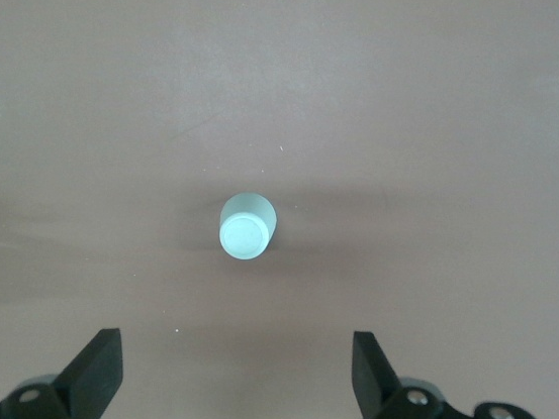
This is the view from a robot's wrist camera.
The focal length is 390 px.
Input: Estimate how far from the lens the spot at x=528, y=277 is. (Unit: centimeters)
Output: The spot at x=528, y=277 sits about 55.4 centimeters away.
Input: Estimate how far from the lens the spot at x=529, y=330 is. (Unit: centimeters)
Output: The spot at x=529, y=330 sits about 57.2 centimeters away.
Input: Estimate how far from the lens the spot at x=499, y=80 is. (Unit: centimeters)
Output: The spot at x=499, y=80 sits about 49.7 centimeters away.
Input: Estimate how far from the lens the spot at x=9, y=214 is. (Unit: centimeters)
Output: The spot at x=9, y=214 sits about 52.1 centimeters away.
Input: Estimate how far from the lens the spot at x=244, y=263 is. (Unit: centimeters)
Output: The spot at x=244, y=263 sits about 54.2 centimeters away.
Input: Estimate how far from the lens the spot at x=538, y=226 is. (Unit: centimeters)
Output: The spot at x=538, y=226 sits about 53.9 centimeters away.
